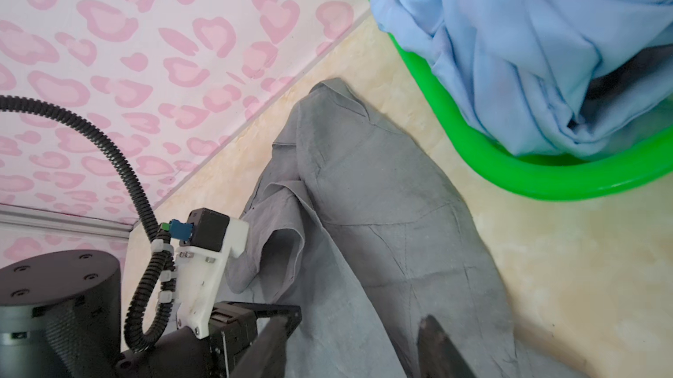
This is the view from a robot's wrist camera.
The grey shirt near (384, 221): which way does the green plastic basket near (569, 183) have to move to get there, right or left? left
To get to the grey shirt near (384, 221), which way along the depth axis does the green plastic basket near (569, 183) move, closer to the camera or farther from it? farther
